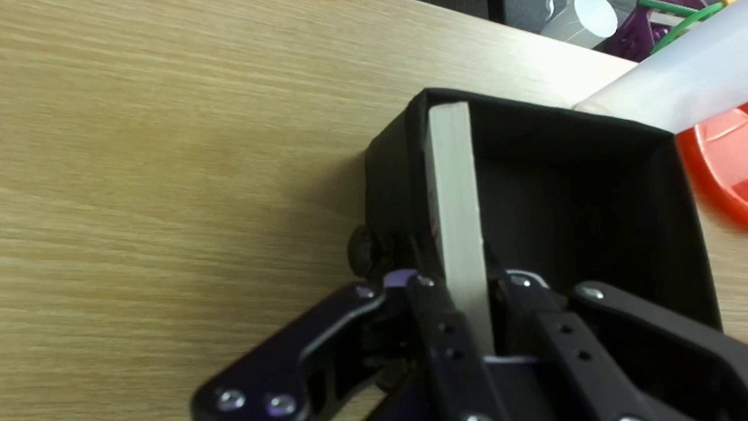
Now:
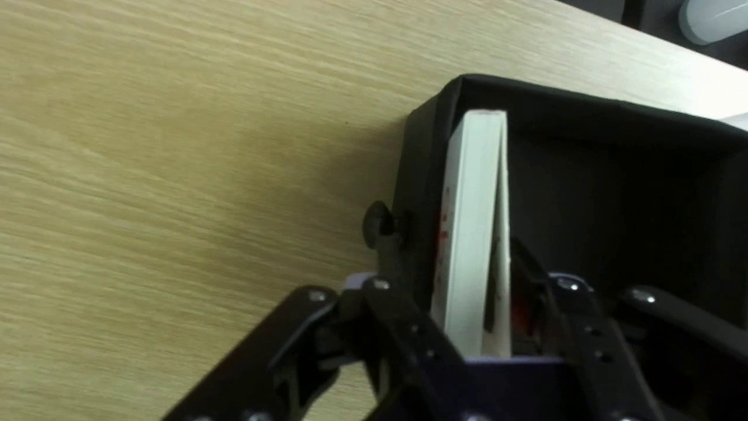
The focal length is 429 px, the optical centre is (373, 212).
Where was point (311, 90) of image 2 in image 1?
[249, 100]
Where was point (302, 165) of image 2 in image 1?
[253, 173]
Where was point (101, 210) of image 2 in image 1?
[18, 253]
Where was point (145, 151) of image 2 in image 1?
[70, 179]
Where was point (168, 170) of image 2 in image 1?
[100, 197]
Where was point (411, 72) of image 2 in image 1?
[342, 75]
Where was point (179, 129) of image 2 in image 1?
[109, 152]
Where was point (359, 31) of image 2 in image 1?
[285, 44]
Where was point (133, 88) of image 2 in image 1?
[48, 115]
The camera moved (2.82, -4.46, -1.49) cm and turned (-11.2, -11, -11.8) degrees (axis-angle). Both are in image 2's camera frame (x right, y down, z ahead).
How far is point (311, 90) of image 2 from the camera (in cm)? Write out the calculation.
Match in image 1: (249, 100)
Lens distortion: small
Without the rotation = (249, 100) rotated by (11.2, 11, 11.8) degrees = (363, -6)
Parallax in y = -6 − 90 = -96 px
Pixels from centre = -6 − 212 = -218 px
Depth = (focal length × move down − pixels from centre × move ahead) ÷ parallax = (429 × (-4.46) − (-218) × (-1.49)) ÷ (-96) = (-1913.34 − 324.82) ÷ (-96) = -2238.16 ÷ (-96) = 23.3 cm
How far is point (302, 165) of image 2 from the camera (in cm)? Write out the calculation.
Match in image 1: (253, 173)
Lens distortion: small
Without the rotation = (253, 173) rotated by (11.2, 11, 11.8) degrees = (354, 73)
Parallax in y = 73 − 165 = -92 px
Pixels from centre = 73 − 212 = -139 px
Depth = (focal length × move down − pixels from centre × move ahead) ÷ parallax = (429 × (-4.46) − (-139) × (-1.49)) ÷ (-92) = (-1913.34 − 207.11) ÷ (-92) = -2120.45 ÷ (-92) = 23.0 cm
